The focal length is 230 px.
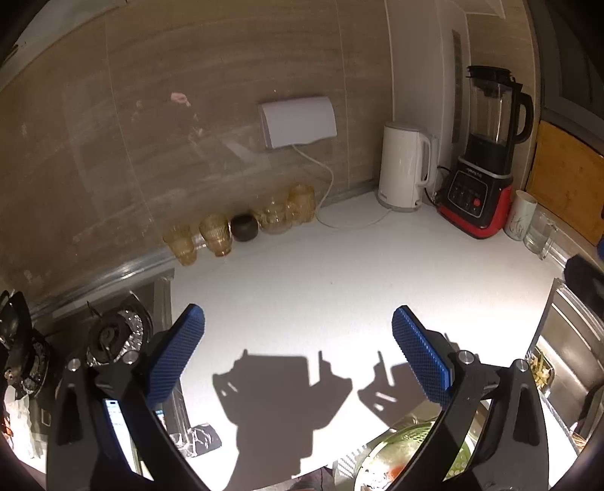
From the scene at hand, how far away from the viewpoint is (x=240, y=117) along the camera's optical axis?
48.1 cm

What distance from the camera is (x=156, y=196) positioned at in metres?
0.488

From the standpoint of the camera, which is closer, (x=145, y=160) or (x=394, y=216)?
(x=145, y=160)

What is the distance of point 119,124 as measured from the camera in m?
0.354

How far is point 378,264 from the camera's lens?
49.2 cm

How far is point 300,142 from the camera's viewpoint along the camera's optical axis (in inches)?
21.07

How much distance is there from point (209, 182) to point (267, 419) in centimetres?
51.8

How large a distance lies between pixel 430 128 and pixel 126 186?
33.34 inches

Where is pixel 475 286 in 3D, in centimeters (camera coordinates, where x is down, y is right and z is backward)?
(8.9, 39.1, -39.6)

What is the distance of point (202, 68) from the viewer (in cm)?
37.6

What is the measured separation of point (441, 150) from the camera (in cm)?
56.2

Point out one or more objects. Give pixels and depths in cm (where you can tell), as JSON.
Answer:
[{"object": "green bowl", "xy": [412, 449]}, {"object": "white tabletop", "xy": [339, 272], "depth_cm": 48.7}, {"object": "white kettle", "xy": [404, 166], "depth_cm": 57.0}, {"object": "small dark round pot", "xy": [244, 226], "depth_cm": 57.7}, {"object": "wooden cutting board", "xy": [566, 181]}, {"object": "steel sink", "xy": [566, 339]}]

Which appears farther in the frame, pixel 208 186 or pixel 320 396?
pixel 208 186

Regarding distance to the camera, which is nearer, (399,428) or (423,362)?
(423,362)

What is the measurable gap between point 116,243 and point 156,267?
139 mm

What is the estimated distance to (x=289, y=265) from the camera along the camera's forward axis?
52.1cm

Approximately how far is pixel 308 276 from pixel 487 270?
440 millimetres

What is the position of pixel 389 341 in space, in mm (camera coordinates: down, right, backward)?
(160, 153, -344)
